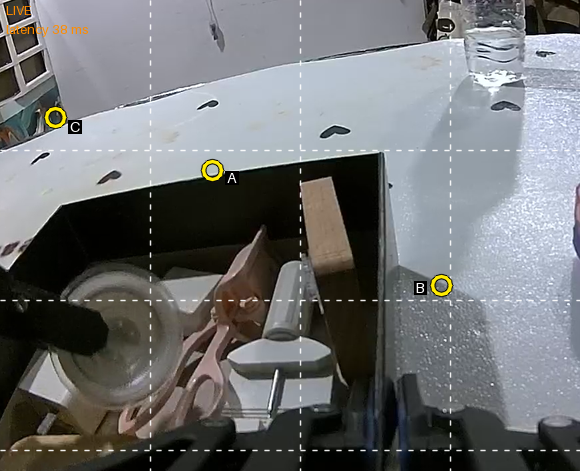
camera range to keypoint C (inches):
54.9
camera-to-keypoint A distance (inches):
16.9
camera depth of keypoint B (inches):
9.6
